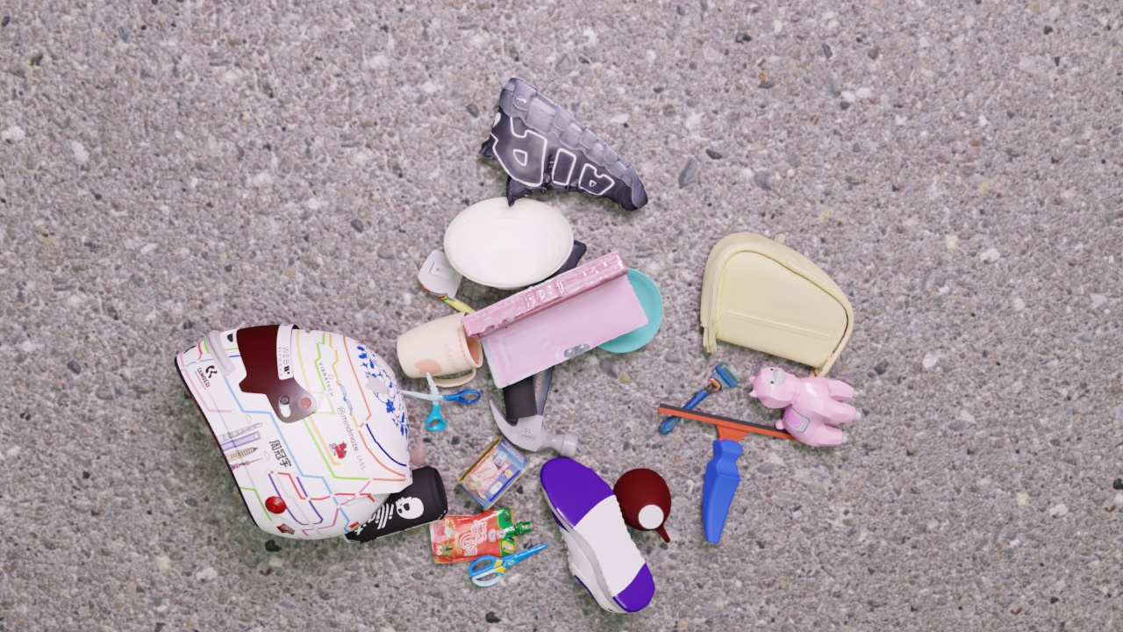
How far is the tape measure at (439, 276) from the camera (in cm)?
114.4
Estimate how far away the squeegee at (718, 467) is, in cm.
120.4
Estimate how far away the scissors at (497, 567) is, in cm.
121.4
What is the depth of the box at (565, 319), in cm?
108.9
